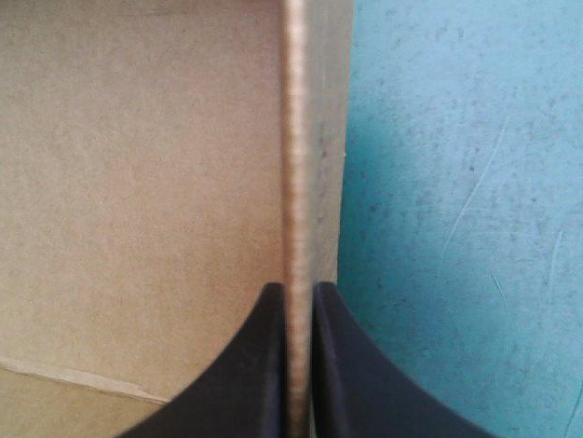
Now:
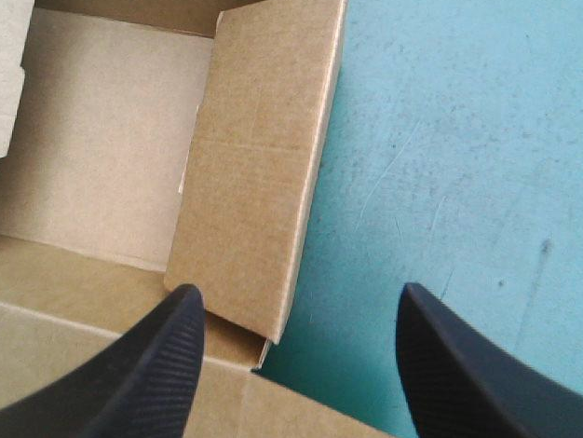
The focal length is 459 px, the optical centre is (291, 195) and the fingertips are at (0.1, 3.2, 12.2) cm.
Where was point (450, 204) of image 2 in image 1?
[572, 243]
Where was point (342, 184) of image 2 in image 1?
[405, 233]
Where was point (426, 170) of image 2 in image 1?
[525, 196]
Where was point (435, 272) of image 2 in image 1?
[565, 349]
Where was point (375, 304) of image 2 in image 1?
[481, 404]
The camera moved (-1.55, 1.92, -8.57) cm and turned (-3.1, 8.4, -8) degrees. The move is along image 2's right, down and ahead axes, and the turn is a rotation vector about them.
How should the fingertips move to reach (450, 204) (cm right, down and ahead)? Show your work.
Same point in image 1: (572, 243)
Lens distortion: small
Corrected for the turn = (572, 243) rotated by (3.1, -8.4, 8) degrees = (479, 247)
Disparity in y = 247 - 204 = 43 px
Pixels from centre = 247 - 195 = 52 px
Depth = (focal length * move down - pixels from centre * move ahead) / disparity = (459 * 1.92 - 52 * (-8.57)) / 43 = (881.28 - (-445.64)) / 43 = 1326.92 / 43 = 30.9 cm
Right of the camera = (x - centre x) * depth / focal length = (450 - 291) * 30.9 / 459 = 10.7 cm
Down from the camera = (y - centre y) * depth / focal length = (204 - 195) * 30.9 / 459 = 0.6 cm
From the fingertips = (right, down, depth) - fingertips = (10.7, 0.6, 30.9) - (0.1, 3.2, 12.2) = (10.6, -2.6, 18.7) cm
If I closed now, would that point be between the fingertips? no
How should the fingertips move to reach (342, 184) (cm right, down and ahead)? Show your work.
Same point in image 1: (405, 233)
Lens distortion: small
Corrected for the turn = (405, 233) rotated by (3.1, -8.4, 8) degrees = (331, 218)
Disparity in y = 218 - 184 = 34 px
Pixels from centre = 218 - 195 = 23 px
Depth = (focal length * move down - pixels from centre * move ahead) / disparity = (459 * 1.92 - 23 * (-8.57)) / 34 = (881.28 - (-197.11)) / 34 = 1078.39 / 34 = 31.7 cm
Right of the camera = (x - centre x) * depth / focal length = (342 - 291) * 31.7 / 459 = 3.5 cm
Down from the camera = (y - centre y) * depth / focal length = (184 - 195) * 31.7 / 459 = -0.8 cm
From the fingertips = (right, down, depth) - fingertips = (3.5, -0.8, 31.7) - (0.1, 3.2, 12.2) = (3.4, -4.0, 19.5) cm
If I closed now, would that point be between the fingertips? no
